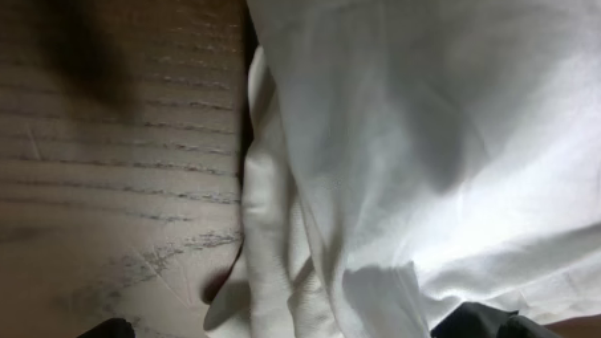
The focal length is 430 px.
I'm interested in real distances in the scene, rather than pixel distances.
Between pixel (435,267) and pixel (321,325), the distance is 4.7 cm.
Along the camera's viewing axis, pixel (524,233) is 14.8 cm out.
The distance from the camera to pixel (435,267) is 15.0 cm.
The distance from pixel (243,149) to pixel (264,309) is 5.7 cm.
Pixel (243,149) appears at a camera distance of 14.6 cm.
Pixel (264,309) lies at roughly 15.0 cm from the camera.
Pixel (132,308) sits 16.2 cm from the camera.
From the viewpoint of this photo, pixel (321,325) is 13.1 cm away.
